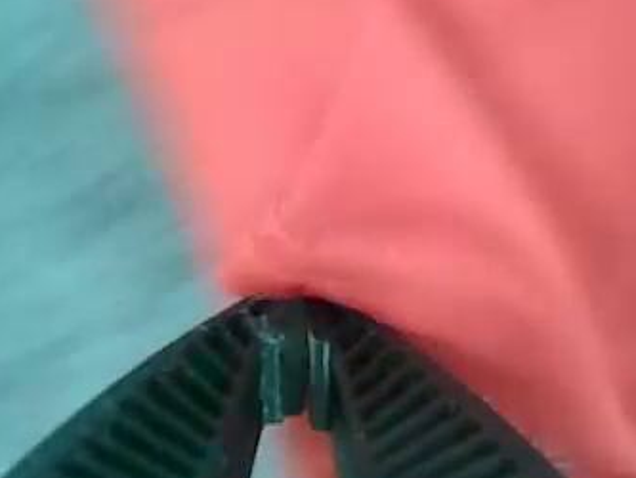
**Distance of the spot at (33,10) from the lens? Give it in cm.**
~12.9 centimetres

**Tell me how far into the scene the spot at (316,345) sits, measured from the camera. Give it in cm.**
~12.2 centimetres

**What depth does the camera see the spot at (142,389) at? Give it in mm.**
~107 millimetres

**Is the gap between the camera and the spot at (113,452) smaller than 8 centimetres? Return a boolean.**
False

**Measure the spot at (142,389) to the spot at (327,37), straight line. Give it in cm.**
~5.5 centimetres

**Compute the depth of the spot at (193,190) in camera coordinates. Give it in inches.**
~5.4 inches

